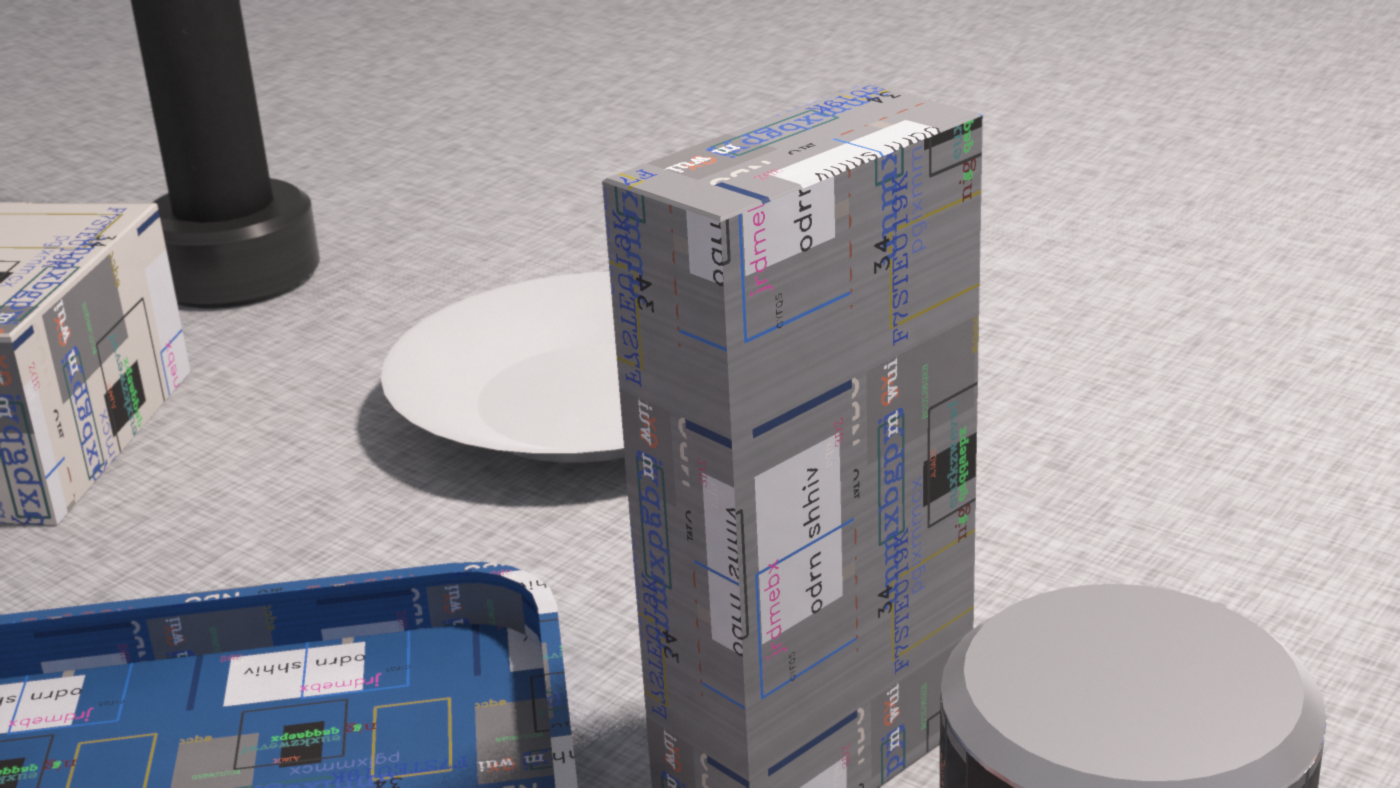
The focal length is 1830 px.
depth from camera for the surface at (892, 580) 46.0 cm
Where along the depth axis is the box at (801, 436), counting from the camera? 41.7 cm
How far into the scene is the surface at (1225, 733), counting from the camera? 30.6 cm
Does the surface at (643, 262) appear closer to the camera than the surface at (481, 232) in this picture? Yes
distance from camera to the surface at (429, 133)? 98.4 cm
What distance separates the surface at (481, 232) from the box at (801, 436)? 46.1 cm
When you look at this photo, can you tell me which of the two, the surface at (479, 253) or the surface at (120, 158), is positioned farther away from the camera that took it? The surface at (120, 158)
